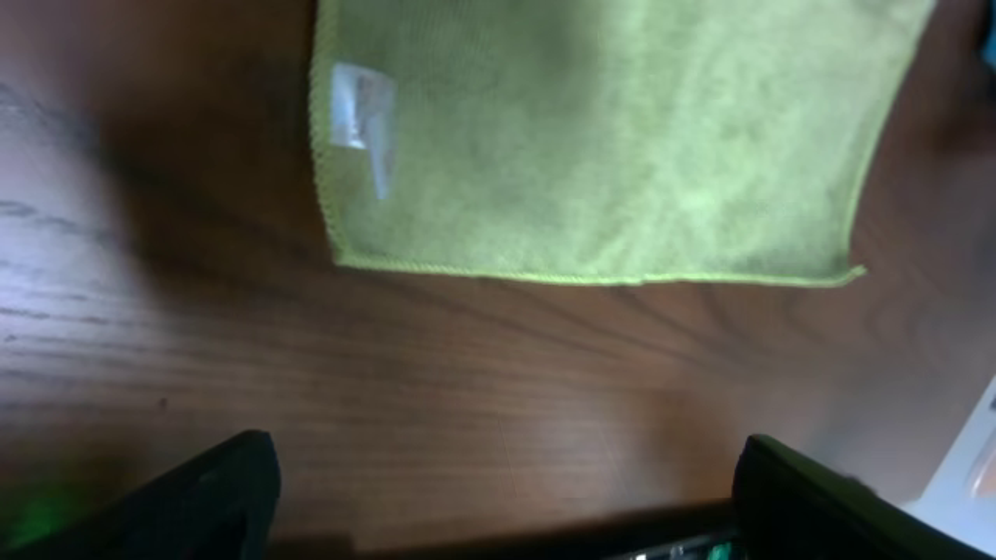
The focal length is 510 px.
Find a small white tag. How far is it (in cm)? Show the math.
Position in the image: (364, 91)
Edges: (331, 130), (392, 132)
Span in pixels = sqrt((392 - 331)^2 + (132 - 130)^2) = 61 px
True span ≈ 1.7 cm
Distance from the camera = focal length * true span / span in pixels = 510 * 1.7 / 61 = 14.2 cm
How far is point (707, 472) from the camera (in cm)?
34.8
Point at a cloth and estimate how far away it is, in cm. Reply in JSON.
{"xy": [638, 134], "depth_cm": 20.0}
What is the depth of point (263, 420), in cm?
16.1
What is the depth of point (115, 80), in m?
0.11
